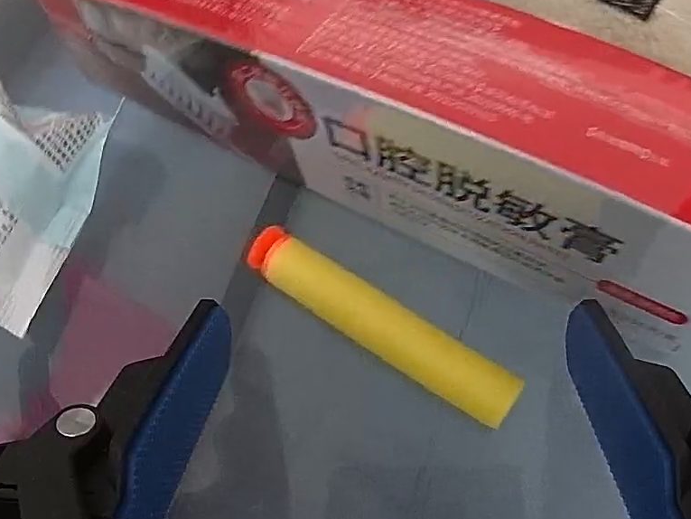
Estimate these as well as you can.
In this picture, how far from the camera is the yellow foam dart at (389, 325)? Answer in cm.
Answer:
11.6 centimeters
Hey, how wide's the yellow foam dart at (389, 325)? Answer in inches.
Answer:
0.5 inches
